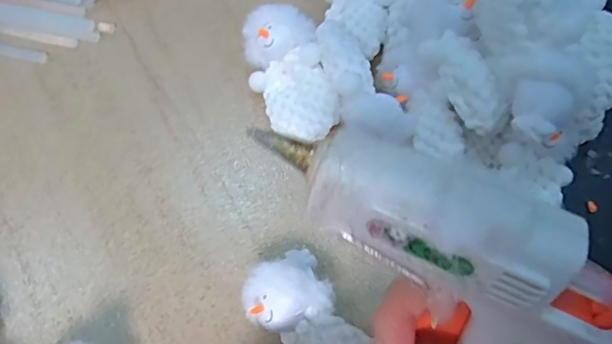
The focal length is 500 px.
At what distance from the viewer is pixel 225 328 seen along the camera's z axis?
25.4cm

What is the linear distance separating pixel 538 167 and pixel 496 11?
0.091 m

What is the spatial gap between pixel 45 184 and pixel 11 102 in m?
0.062

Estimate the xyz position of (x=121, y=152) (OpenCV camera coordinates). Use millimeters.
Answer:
(-108, -11, 286)

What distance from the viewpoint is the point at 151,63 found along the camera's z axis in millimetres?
313

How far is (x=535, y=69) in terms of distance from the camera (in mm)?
243

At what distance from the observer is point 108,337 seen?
0.805 feet

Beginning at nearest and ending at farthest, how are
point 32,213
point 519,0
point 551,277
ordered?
point 551,277 → point 519,0 → point 32,213

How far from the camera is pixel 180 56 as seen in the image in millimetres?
318

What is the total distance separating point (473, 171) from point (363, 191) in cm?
3.0

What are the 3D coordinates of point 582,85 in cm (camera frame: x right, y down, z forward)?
(13.3, -4.2, 24.7)

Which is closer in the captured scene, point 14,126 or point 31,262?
point 31,262

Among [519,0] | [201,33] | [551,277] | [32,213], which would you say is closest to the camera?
[551,277]

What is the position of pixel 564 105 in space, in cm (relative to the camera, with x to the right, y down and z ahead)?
(12.2, -3.1, 24.3)

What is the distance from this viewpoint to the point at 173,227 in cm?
27.3

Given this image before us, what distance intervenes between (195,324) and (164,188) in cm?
7.9

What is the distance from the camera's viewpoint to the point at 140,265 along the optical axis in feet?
0.861

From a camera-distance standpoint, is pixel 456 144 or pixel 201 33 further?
pixel 201 33

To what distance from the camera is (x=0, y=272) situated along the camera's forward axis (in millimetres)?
253

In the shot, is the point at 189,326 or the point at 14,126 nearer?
the point at 189,326

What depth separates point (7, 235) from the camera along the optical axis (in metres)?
0.261

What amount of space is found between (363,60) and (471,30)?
0.059m

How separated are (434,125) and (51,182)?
8.51 inches
